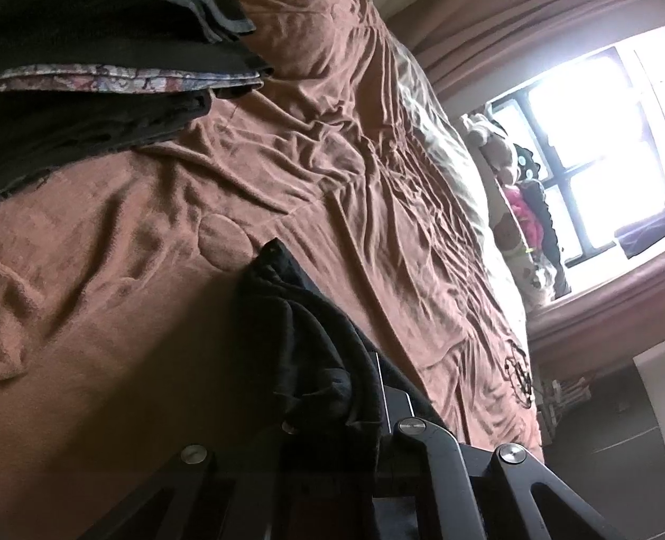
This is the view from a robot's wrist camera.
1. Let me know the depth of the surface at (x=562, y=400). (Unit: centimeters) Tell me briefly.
In this image, the depth of the surface at (x=562, y=400) is roughly 154.9 centimeters.
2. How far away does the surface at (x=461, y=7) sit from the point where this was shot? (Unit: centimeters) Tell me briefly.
The surface at (x=461, y=7) is at a depth of 105.3 centimeters.
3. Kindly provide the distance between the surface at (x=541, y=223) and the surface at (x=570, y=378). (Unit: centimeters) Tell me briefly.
distance from the surface at (x=541, y=223) to the surface at (x=570, y=378) is roughly 104.9 centimeters
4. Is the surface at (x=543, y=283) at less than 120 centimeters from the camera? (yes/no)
No
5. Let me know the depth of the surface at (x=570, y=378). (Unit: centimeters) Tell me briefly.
The estimated depth of the surface at (x=570, y=378) from the camera is 162.2 centimeters.
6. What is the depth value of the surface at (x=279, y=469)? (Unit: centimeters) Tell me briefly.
The surface at (x=279, y=469) appears at a camera distance of 6.8 centimeters.
